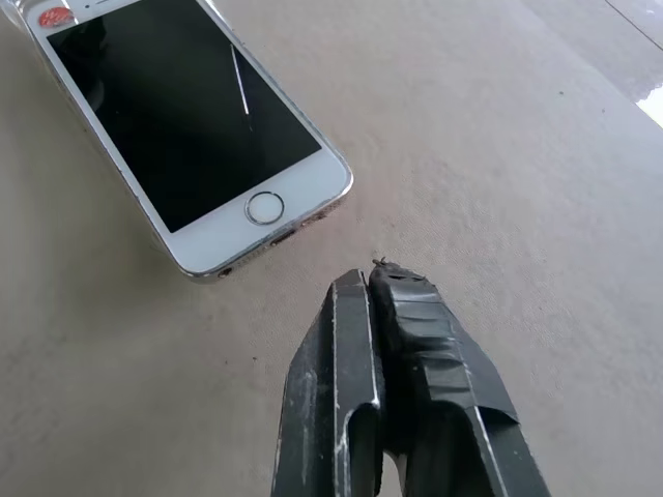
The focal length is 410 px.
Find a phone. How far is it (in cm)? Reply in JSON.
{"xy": [267, 181], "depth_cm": 12.0}
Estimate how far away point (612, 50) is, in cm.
18.7
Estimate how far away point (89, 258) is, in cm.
11.6
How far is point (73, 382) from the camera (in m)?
0.105
